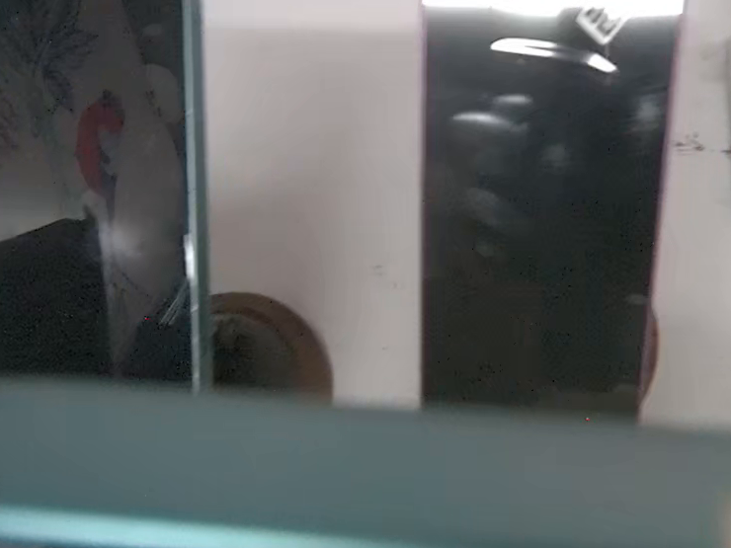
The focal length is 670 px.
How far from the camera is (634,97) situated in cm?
17.0

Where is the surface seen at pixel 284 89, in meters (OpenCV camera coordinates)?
(-0.038, -0.090, 0.360)

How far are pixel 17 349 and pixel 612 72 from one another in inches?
7.36

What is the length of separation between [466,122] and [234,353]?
138 mm

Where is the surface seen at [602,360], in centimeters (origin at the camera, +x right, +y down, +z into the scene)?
(7.3, 2.5, 19.4)

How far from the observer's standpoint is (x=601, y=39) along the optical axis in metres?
0.17

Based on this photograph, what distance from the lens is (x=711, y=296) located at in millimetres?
249

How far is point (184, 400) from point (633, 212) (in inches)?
5.78

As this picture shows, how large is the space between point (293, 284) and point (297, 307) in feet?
0.04

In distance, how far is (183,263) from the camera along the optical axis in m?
0.20

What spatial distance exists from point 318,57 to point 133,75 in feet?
0.59

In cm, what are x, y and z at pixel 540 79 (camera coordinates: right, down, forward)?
(4.9, -5.0, 17.7)

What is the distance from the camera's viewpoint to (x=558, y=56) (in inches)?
6.84

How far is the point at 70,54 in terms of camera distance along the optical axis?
207mm

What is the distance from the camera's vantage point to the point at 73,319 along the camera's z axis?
21.4 centimetres

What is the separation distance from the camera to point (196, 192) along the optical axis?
199 millimetres

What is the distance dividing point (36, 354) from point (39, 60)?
0.259ft

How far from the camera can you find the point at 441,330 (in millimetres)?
207
